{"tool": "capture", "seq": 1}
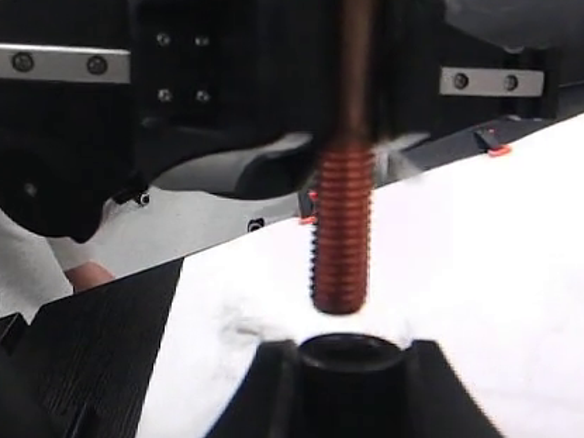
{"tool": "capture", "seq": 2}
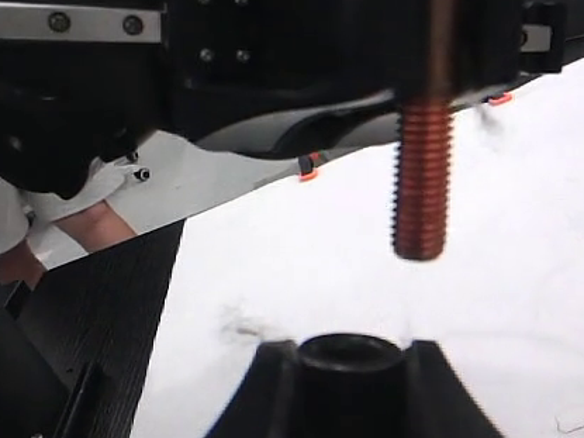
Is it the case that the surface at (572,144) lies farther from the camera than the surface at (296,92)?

yes

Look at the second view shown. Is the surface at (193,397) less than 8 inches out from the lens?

no

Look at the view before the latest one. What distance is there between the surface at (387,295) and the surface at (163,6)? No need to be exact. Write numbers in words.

sixteen inches

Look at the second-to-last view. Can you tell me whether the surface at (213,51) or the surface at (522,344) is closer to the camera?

the surface at (213,51)

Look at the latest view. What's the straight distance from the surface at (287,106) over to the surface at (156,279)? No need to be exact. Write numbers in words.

nineteen inches

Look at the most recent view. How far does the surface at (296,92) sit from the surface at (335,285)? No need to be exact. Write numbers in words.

fifteen inches

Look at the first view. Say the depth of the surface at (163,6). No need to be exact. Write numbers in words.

five inches

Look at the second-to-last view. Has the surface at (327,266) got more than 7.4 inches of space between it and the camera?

no

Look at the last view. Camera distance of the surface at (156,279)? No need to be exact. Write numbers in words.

twenty-three inches

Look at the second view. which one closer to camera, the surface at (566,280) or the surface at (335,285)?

the surface at (566,280)

